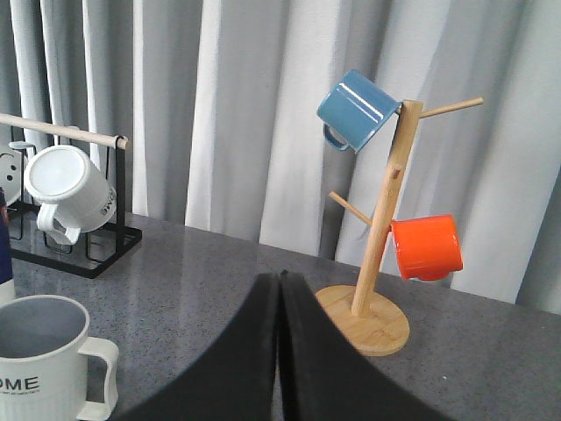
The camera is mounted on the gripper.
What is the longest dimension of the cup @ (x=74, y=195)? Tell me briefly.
A ruler laid along the cup @ (x=74, y=195) would read about 5 inches.
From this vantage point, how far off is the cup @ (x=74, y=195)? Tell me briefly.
The cup @ (x=74, y=195) sits 20 inches from the camera.
